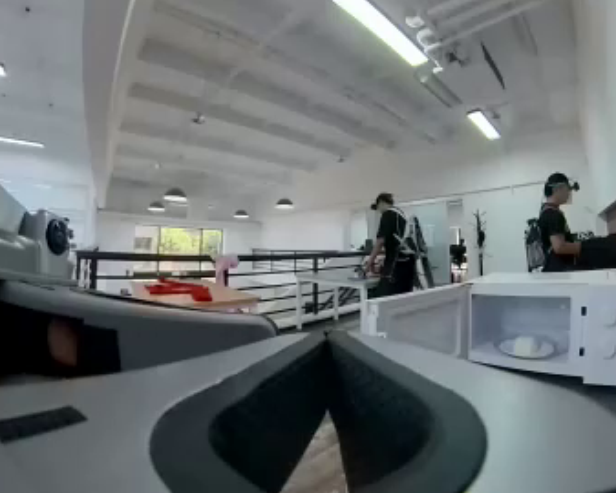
farther one between pixel column 446, row 50 and pixel column 346, row 199	pixel column 346, row 199
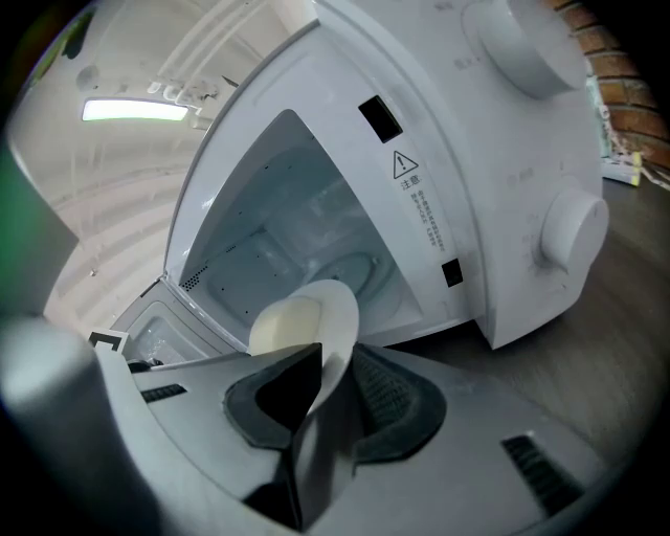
farther one between pixel column 367, row 244 and pixel column 286, row 255	pixel column 286, row 255
